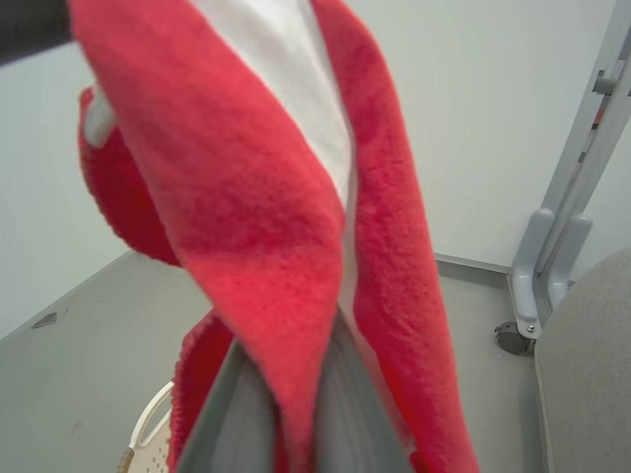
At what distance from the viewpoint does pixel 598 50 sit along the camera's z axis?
1.799 ft

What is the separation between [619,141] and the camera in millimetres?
598

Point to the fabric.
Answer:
[269,216]

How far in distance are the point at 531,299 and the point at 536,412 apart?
0.733ft

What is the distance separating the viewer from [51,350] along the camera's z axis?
0.65 m

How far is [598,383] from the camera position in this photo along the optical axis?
0.35 meters

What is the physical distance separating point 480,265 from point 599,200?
253mm

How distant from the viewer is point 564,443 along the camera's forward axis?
1.254ft

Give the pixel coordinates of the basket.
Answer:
(152, 427)

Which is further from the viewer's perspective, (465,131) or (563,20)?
(465,131)

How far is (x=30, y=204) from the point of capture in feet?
1.83

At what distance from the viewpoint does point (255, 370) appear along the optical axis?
63mm

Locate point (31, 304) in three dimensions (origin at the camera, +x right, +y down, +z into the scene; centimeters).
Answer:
(-57.9, 14.0, 59.1)

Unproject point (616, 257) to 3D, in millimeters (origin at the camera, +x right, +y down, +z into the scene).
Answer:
(390, 28, 443)

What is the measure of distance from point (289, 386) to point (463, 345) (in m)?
0.72

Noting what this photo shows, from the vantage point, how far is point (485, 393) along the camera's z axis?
59.5 centimetres

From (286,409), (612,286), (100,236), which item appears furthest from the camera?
(100,236)

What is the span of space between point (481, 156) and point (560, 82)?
17.1 centimetres

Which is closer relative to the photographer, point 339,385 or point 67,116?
point 339,385
